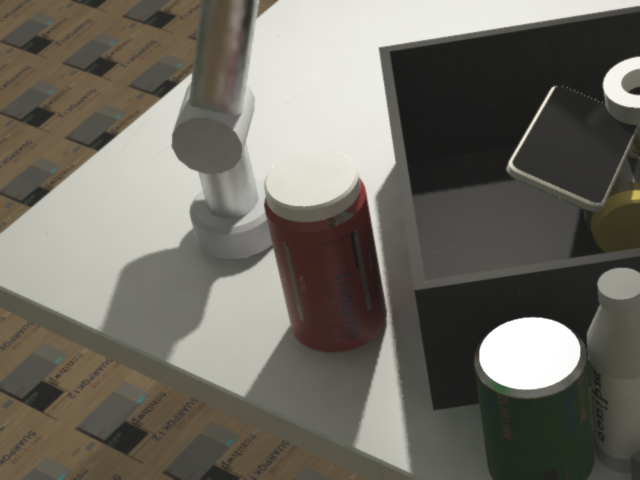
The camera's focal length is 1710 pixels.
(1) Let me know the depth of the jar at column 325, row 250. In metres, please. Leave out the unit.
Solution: 1.24
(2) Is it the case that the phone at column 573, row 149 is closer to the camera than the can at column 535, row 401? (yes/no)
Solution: no
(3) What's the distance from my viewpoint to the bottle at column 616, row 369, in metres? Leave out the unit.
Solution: 1.12
